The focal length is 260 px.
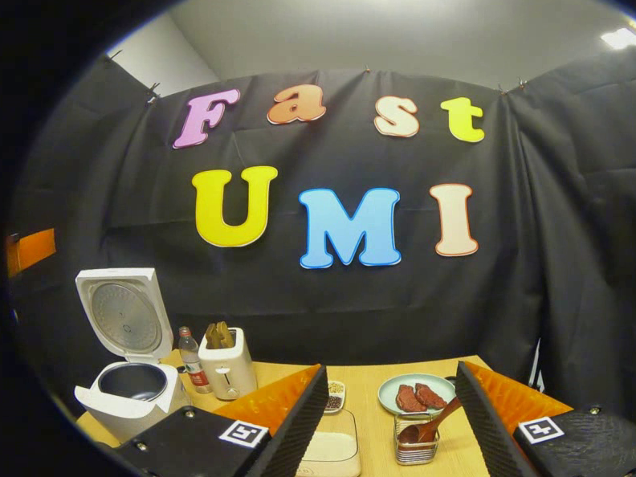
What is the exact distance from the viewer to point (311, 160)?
0.884 meters

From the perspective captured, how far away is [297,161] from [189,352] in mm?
753

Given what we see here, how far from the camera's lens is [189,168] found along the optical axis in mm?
889

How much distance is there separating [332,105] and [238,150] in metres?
0.410

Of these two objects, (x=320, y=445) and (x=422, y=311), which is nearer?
(x=320, y=445)

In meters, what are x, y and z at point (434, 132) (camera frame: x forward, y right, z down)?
(0.877, 0.431, -0.496)

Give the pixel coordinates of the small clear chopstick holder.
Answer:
[416, 447]

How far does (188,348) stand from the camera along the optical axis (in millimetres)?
545

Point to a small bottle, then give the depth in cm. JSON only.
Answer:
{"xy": [193, 362], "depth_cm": 53.5}

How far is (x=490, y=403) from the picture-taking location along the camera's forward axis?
7.1cm

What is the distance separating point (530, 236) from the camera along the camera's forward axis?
2.374 feet

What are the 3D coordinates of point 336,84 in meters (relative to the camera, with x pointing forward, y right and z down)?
(0.932, 0.023, -0.754)

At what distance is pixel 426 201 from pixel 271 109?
2.432 ft

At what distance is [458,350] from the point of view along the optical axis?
75.4 centimetres

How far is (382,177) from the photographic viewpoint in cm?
86.6

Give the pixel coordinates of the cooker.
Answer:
(127,396)

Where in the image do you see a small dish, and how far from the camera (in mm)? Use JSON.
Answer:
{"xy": [336, 396], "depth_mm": 532}

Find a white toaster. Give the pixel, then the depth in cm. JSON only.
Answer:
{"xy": [229, 363], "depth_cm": 51.3}

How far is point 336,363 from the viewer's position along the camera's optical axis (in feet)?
2.633

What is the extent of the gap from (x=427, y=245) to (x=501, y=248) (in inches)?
11.70
